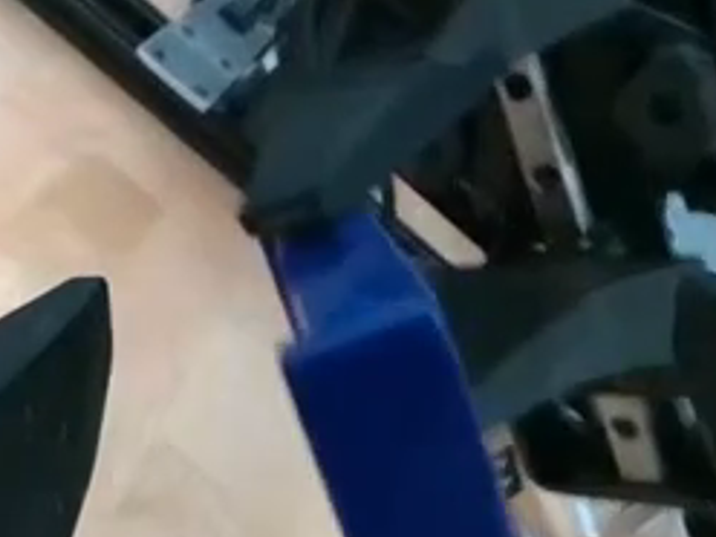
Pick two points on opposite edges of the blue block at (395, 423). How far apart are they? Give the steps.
True span ≈ 1.6 cm
Edges: (312, 453), (467, 398)
Apparent span = √((467 - 312)² + (453 - 398)²) = 164 px
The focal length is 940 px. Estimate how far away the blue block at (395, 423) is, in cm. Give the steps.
Depth = focal length × true span / apparent span = 940 × 1.6 / 164 = 9.2 cm
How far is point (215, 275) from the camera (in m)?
0.437
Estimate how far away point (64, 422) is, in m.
0.091
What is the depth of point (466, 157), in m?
0.211
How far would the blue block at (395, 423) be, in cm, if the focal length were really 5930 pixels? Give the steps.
Depth = focal length × true span / apparent span = 5930 × 1.6 / 164 = 57.9 cm
